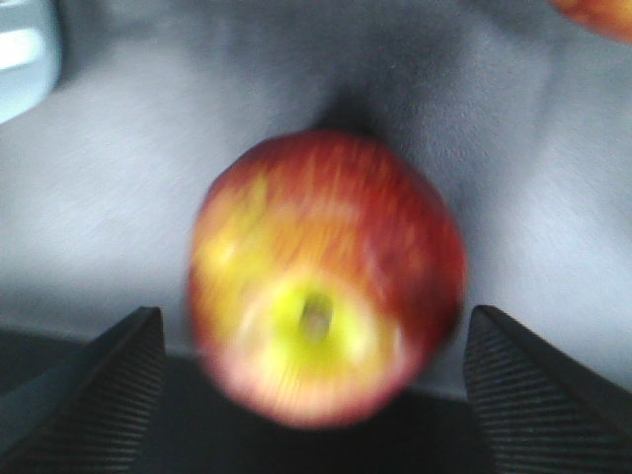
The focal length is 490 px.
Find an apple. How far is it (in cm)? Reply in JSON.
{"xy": [328, 274], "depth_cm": 9.7}
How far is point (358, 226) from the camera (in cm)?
9.8
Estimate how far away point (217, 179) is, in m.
0.123
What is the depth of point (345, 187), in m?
0.103
